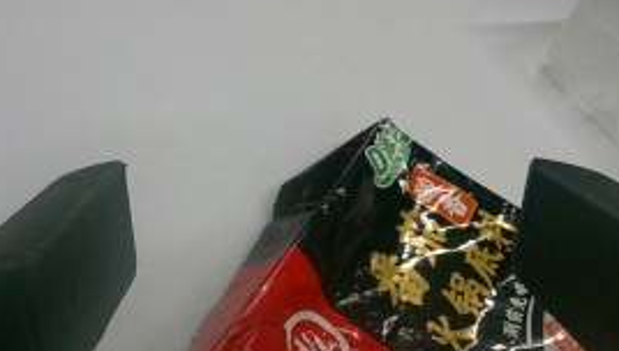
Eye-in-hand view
How much farther away does the food packet at 405,331 sit than the spot at 70,222?
(A) 0.13 m
(B) 0.09 m
-> (B) 0.09 m
I'd like the distance from the camera to the spot at 222,105.
(A) 0.14 m
(B) 0.25 m
-> (B) 0.25 m
From where this photo was taken, how far away is the spot at 569,93?
(A) 0.36 m
(B) 0.53 m
-> (A) 0.36 m
Tell me the distance between the spot at 569,93 and the food packet at 405,331.
(A) 0.15 m
(B) 0.27 m
(C) 0.09 m
(D) 0.48 m
-> (B) 0.27 m
Which is nearer in depth, the spot at 280,220 or the spot at 446,105?
(A) the spot at 446,105
(B) the spot at 280,220
-> (B) the spot at 280,220
the depth at the spot at 45,222?
(A) 0.08 m
(B) 0.05 m
-> (A) 0.08 m
